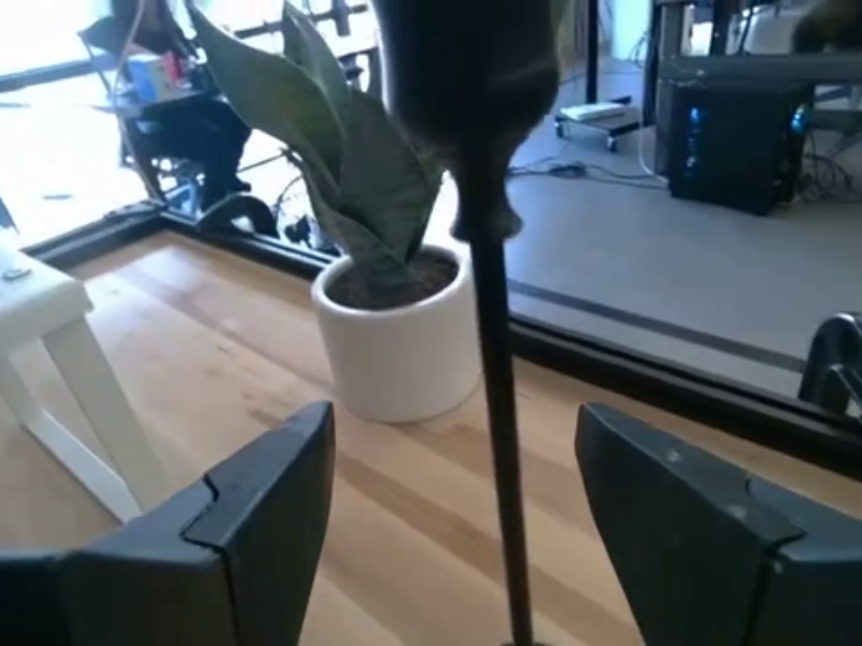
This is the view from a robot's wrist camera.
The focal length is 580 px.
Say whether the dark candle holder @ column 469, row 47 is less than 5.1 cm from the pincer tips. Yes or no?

No.

